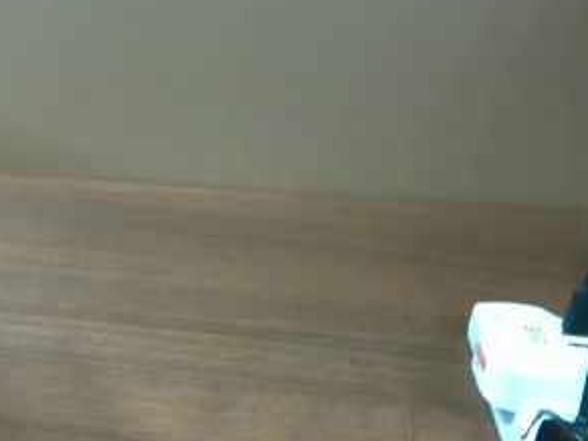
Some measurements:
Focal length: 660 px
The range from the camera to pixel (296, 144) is 61.9cm.
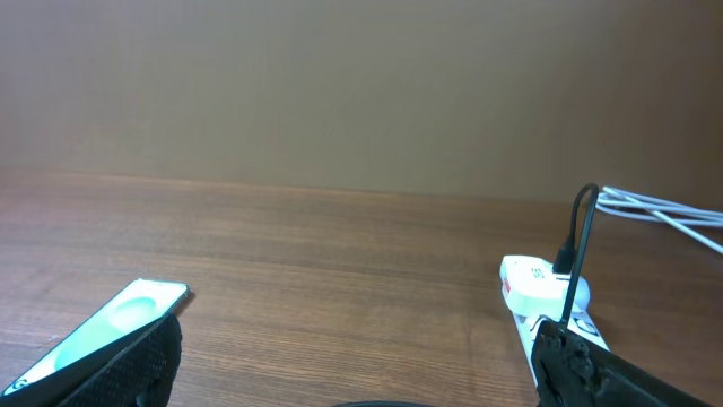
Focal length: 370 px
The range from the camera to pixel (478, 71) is 53.7cm.
